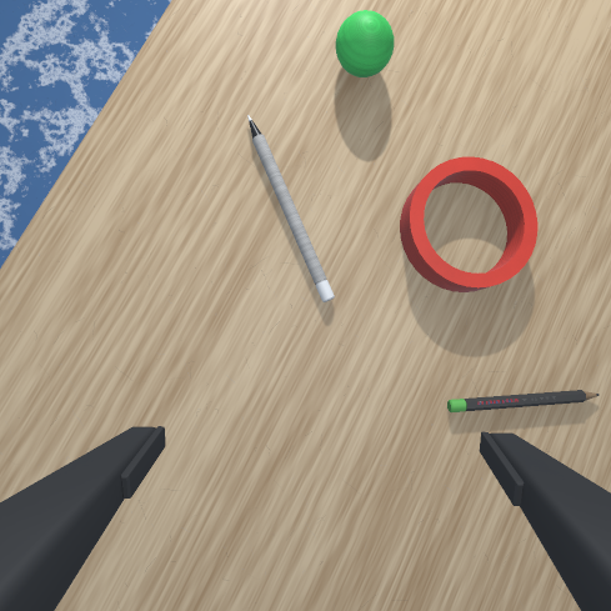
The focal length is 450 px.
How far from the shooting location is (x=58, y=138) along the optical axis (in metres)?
1.192

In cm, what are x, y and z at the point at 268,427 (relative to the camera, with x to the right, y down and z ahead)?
(-2.6, 8.5, 31.6)

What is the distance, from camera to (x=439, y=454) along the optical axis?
32.4 cm

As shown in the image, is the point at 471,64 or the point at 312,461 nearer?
the point at 312,461

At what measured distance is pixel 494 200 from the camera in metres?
0.350

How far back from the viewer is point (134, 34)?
1.242 metres

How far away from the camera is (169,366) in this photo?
31.4 cm

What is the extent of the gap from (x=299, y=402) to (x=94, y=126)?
0.245 m

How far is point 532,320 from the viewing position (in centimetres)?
34.2

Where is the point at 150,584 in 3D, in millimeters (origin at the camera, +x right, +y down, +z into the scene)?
(-101, 182, 298)

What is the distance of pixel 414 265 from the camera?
1.101ft

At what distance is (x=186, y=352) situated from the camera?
12.46 inches

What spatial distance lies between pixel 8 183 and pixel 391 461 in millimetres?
1246

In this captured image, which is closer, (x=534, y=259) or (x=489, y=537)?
(x=489, y=537)

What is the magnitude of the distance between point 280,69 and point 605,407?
1.178 ft

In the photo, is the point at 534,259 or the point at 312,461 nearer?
the point at 312,461

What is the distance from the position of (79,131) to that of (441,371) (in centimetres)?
121.5
